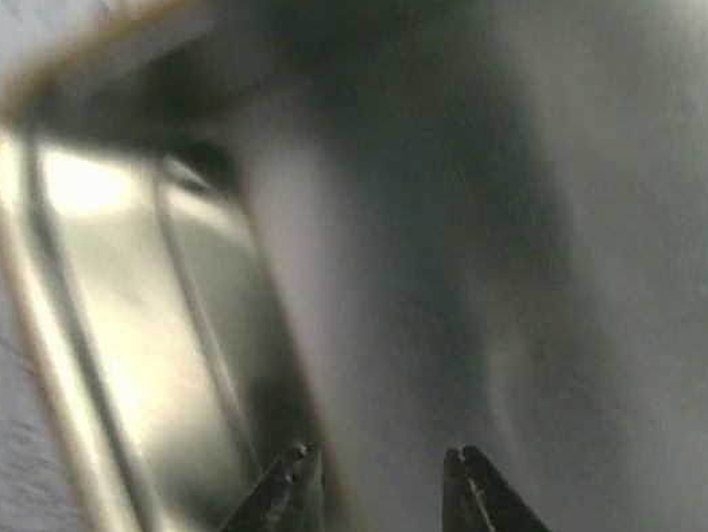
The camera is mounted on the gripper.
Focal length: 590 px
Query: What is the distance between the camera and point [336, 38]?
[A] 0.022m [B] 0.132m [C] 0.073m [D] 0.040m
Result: B
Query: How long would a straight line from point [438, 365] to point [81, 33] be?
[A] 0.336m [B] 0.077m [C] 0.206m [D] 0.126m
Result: D
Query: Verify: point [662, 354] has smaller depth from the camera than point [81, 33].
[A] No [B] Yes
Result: B
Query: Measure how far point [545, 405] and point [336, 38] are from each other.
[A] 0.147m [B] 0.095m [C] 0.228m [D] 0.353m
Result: B
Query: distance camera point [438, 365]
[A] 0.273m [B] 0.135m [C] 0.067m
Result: B
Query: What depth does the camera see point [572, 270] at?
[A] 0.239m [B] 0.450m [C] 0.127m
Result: C
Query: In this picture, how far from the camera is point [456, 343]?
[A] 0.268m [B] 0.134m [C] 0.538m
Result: B
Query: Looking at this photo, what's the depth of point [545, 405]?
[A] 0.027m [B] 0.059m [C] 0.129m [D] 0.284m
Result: C
